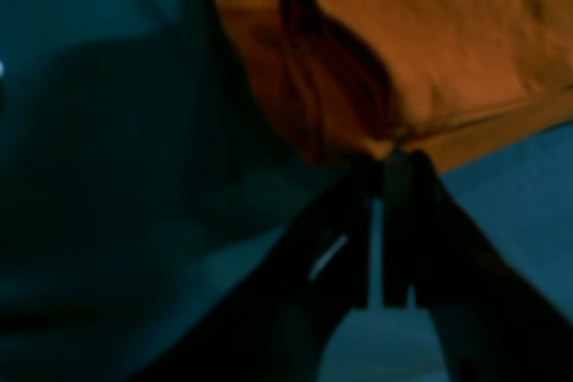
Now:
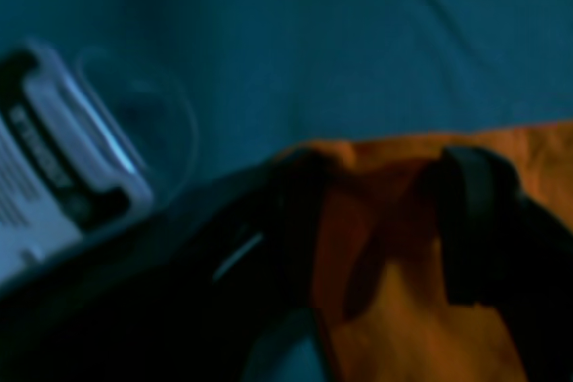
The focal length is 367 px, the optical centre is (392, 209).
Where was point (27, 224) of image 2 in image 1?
out of view
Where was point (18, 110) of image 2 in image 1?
out of view
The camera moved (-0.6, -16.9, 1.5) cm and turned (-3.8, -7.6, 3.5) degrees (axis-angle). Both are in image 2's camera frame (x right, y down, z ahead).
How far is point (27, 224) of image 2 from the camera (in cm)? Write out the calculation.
Match in image 1: out of view, so can't triangulate
Depth by eye ≈ 8.2 cm
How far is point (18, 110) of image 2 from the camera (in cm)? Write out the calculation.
Match in image 1: out of view, so can't triangulate
Depth by eye ≈ 7.9 cm
